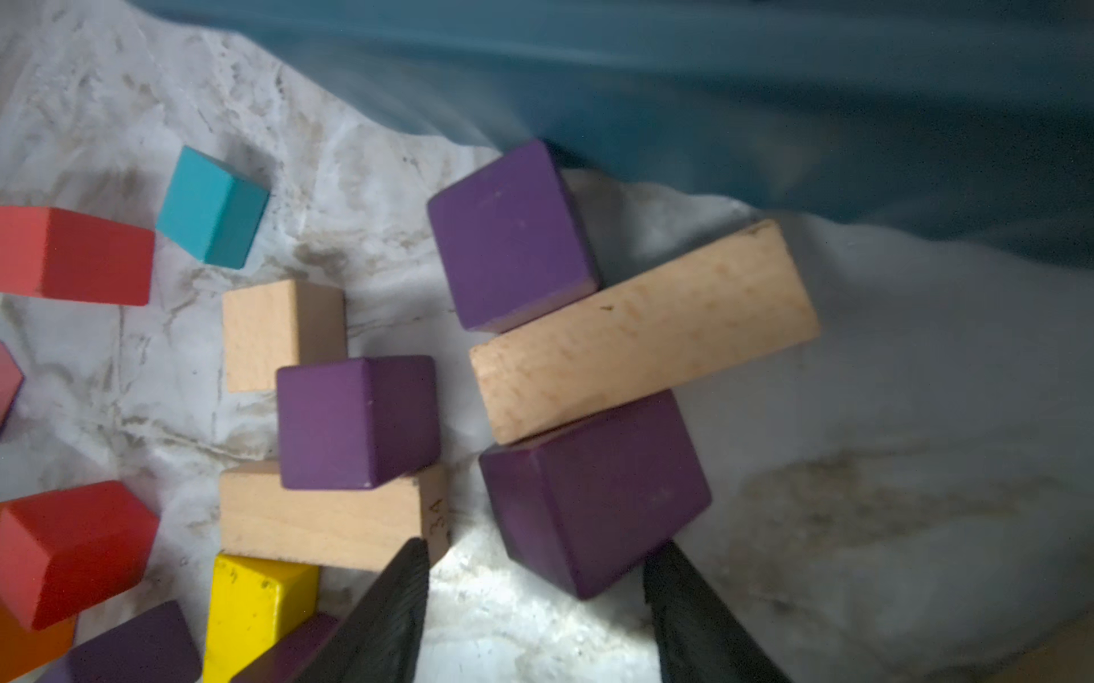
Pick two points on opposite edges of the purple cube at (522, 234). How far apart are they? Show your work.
Actual size ≈ 3.2 cm
Endpoints: (444, 266), (575, 213)
Apparent size = √((575 - 444)² + (266 - 213)²) = 141 px
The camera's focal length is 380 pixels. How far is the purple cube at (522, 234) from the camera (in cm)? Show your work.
Depth = focal length · actual size / apparent size = 380 · 3.2 / 141 = 8.6 cm
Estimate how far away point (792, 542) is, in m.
0.09
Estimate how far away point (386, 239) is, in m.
0.12
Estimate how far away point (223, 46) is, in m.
0.15
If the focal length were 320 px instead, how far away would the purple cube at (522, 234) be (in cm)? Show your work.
Depth = focal length · actual size / apparent size = 320 · 3.2 / 141 = 7.3 cm
